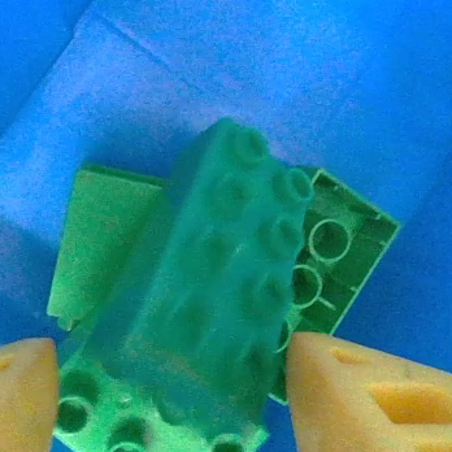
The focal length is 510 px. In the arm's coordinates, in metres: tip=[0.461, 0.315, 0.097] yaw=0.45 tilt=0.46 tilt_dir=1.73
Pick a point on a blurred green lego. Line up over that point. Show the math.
Blurred green lego: pixel (218, 259)
Spot straight below the gripper: (171, 353)
Offset right in the image ≈ 0.011 m
Offset up in the image ≈ 0.017 m
Image right, in the arm's axes = (cos(yaw), sin(yaw)) = (cos(0.45), sin(0.45)) = (0.900, 0.435)
Image up, in the arm's axes = (-sin(yaw), cos(yaw)) = (-0.435, 0.900)
Move = offset right × image right + offset up × image up = 0.011 × (0.900, 0.435) + 0.017 × (-0.435, 0.900) = (0.003, 0.020) m
Target = tip + move = (0.461, 0.315) + (0.003, 0.020) = (0.464, 0.335) m
Distance to move = √(0.003² + 0.020²) = 0.02022 m
Lined up before the move (within 0.02 m)? 0.02022 ≥ 0.02, so no
